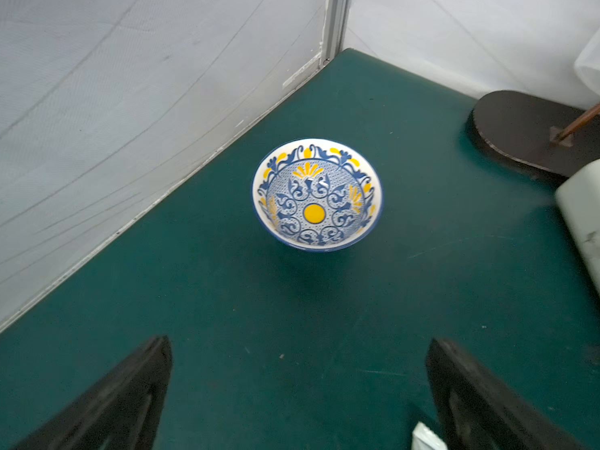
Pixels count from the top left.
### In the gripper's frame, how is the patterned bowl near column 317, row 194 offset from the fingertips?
1.9 centimetres right; 3.8 centimetres down; 20.8 centimetres forward

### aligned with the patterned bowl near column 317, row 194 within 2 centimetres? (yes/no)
no

